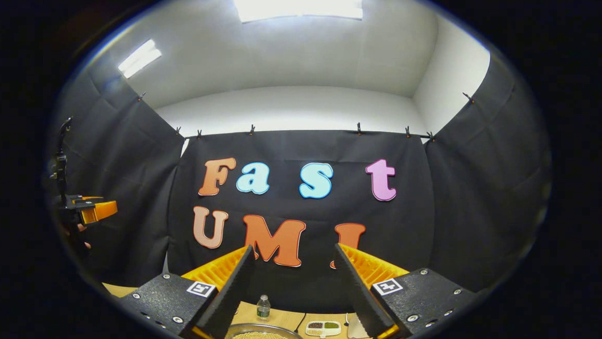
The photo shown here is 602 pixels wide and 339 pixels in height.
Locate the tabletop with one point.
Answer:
(281, 315)

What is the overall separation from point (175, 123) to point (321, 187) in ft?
8.872

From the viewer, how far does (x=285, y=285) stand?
67.7 cm

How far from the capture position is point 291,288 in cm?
66.4

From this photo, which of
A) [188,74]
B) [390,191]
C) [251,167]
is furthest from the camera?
[188,74]

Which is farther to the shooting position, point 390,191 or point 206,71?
point 206,71

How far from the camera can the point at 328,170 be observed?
870 mm

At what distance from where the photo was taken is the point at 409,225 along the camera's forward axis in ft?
2.285

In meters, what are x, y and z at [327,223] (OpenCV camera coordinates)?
(0.134, 0.299, 0.771)

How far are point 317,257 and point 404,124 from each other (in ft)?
6.927

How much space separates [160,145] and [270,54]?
1772mm

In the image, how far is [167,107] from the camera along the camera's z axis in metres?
2.285

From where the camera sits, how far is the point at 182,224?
813mm

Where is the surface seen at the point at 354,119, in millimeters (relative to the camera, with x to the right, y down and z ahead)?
(676, -711, 1914)

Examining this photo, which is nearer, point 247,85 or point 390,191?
point 390,191

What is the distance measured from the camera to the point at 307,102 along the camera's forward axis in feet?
6.735

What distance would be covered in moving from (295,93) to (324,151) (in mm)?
1665

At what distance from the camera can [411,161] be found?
847mm
